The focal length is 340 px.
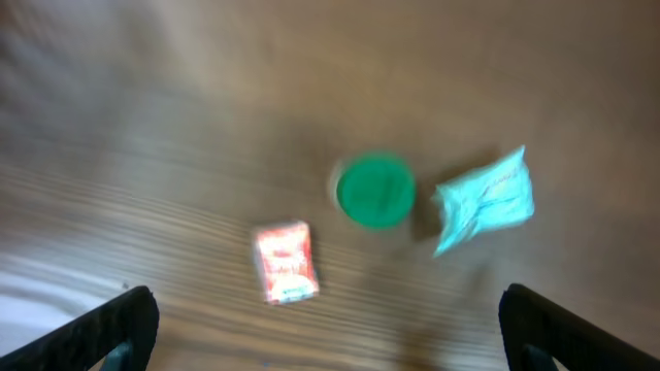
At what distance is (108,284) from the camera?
1.076ft

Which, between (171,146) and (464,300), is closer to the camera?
(171,146)

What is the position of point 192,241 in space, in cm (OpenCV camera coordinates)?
(-14.1, 5.6, 33.7)

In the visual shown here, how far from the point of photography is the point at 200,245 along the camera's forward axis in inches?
13.32

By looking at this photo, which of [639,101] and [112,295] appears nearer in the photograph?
[112,295]

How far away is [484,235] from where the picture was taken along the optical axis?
38.2 cm

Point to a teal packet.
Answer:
(485, 201)

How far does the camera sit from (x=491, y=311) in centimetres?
38.9

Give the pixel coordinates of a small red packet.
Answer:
[284,262]

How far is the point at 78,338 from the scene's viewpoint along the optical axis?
0.066 meters

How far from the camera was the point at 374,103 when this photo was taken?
1.166 feet

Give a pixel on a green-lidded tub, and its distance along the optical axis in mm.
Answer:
(375, 190), 274 mm

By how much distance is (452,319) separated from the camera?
0.383 metres

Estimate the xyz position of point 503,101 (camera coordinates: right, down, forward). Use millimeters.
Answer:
(194, -96, 376)

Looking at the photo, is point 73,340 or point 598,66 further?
point 598,66

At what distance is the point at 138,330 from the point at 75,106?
320 millimetres

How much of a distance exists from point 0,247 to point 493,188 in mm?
483

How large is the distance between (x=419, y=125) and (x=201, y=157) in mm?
230

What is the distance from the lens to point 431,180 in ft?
1.210

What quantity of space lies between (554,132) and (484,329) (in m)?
0.244
